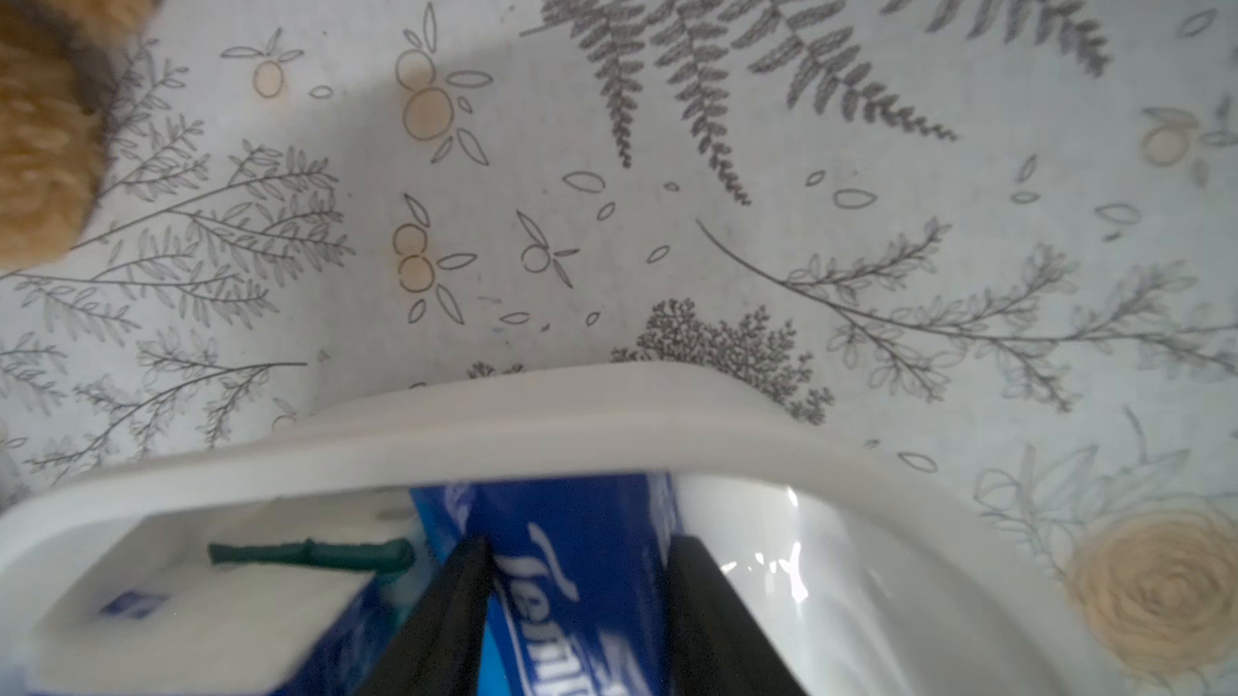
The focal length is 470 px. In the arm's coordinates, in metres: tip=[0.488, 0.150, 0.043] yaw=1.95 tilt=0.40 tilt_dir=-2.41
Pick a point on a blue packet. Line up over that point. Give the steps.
Blue packet: pixel (588, 514)
Where the gripper would land: (581, 562)
Gap right in the image ≈ 0.004 m
Gap up in the image ≈ 0.019 m
Image right, in the arm's axes = (cos(yaw), sin(yaw)) = (cos(1.95), sin(1.95)) = (-0.370, 0.929)
Image up, in the arm's axes = (-sin(yaw), cos(yaw)) = (-0.929, -0.370)
Move = gap right × image right + gap up × image up = 0.004 × (-0.370, 0.929) + 0.019 × (-0.929, -0.370) = (-0.019, -0.003) m
Target = tip + move = (0.488, 0.150) + (-0.019, -0.003) = (0.469, 0.147) m
Length of the move = √((-0.019)² + (-0.003)²) = 0.019 m
Lined up before moving (within 0.02 m)? 0.019 < 0.02, so yes
